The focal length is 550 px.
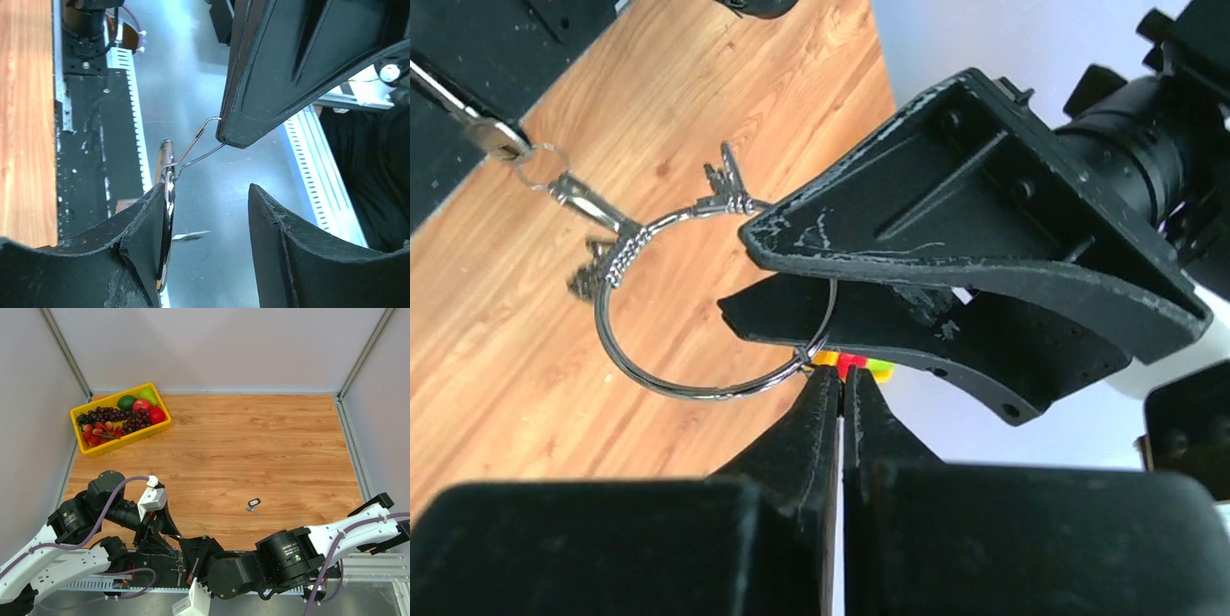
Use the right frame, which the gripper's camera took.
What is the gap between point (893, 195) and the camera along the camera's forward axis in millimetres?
152

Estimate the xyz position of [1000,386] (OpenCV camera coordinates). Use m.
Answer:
(0.066, 0.029, 0.199)

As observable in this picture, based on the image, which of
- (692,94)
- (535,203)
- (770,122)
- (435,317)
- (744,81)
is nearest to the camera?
(435,317)

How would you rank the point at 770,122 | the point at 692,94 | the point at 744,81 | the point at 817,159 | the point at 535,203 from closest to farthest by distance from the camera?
the point at 535,203 → the point at 692,94 → the point at 744,81 → the point at 770,122 → the point at 817,159

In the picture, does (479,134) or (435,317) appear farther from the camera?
(435,317)

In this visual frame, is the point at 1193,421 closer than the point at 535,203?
Yes

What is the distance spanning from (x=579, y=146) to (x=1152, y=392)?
15.87 inches

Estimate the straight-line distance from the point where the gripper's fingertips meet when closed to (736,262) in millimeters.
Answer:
483

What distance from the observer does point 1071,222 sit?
15.0 centimetres

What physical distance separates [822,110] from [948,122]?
0.520 m

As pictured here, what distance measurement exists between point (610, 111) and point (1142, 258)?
0.401m

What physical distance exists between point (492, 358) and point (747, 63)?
0.341m

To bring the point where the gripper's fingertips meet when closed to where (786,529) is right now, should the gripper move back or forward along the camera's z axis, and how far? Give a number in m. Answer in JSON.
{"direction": "back", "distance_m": 0.104}

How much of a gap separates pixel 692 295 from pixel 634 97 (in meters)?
0.207

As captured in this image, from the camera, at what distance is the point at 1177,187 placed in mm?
196

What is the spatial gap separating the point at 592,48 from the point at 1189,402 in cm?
42.1

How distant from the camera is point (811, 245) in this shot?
141 mm

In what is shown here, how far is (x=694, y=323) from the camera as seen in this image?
0.594 m

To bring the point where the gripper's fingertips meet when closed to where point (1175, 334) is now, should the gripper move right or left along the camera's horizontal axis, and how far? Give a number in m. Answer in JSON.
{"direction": "right", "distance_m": 0.094}

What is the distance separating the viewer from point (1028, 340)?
200 millimetres

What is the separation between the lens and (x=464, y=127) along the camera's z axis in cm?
33.7

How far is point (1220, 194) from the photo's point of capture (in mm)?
198

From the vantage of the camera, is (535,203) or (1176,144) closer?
(1176,144)

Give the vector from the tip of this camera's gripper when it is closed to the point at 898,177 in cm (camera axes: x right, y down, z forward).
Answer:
(2.3, -5.4, 0.5)

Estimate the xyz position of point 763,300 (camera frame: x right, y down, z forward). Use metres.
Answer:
(-0.019, -0.002, 0.189)

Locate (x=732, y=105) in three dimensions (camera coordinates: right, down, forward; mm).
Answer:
(-84, -194, 529)

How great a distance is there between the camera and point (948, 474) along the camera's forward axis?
0.111ft
